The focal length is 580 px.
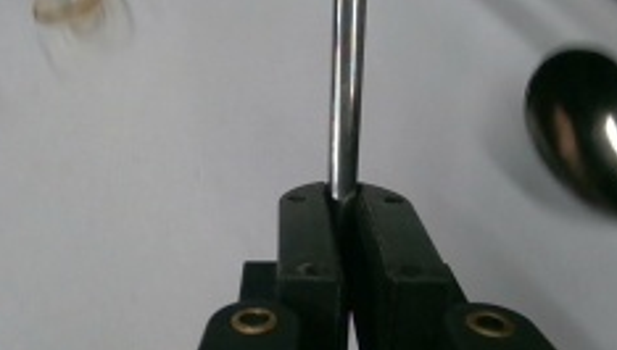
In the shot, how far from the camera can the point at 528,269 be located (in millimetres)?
151

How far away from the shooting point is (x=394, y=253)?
0.077m

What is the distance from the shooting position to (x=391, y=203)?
0.091 meters

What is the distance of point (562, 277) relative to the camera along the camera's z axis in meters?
0.148

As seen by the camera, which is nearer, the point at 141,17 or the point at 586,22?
the point at 586,22

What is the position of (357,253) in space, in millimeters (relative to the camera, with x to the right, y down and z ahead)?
(7, 12, 88)

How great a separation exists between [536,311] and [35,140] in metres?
0.166

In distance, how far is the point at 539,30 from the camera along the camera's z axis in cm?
17.8

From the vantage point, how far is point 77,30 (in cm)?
21.2

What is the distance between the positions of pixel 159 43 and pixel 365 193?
0.444ft

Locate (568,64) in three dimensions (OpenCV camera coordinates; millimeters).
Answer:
(68, -29, 154)

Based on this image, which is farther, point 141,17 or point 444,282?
point 141,17

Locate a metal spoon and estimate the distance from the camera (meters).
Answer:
(602,132), 0.150 meters

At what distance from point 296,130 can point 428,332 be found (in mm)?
114

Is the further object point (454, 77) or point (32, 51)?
point (32, 51)

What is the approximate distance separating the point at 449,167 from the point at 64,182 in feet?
0.402

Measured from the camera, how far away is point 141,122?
190mm

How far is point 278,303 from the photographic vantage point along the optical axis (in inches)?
2.76

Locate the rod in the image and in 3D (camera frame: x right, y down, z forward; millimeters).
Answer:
(352,30), at (7, -23, 93)
